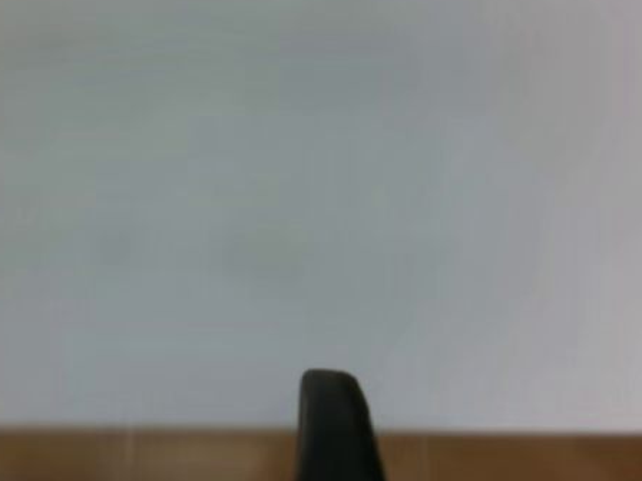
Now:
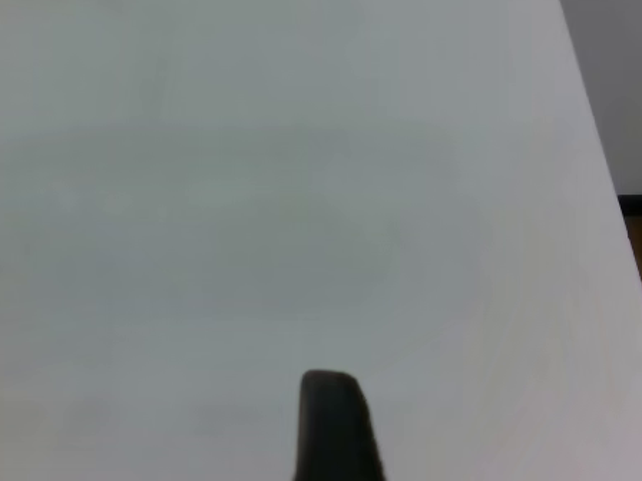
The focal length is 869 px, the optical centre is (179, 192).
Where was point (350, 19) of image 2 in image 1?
out of view
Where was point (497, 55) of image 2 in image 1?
out of view
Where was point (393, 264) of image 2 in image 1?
[455, 106]
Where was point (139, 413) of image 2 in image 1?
[178, 257]
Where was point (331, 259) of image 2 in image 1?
[388, 100]
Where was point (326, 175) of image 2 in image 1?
[389, 3]
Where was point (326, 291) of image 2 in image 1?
[380, 135]
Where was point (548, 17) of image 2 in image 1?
out of view
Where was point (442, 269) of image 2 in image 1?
[508, 114]
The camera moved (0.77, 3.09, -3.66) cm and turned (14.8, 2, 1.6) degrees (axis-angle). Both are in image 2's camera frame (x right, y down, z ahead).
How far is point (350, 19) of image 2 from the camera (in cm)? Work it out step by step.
Match in image 1: out of view, so can't triangulate
Depth ≈ 60.6 cm
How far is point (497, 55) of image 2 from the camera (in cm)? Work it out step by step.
Match in image 1: out of view, so can't triangulate
Depth ≈ 59.3 cm
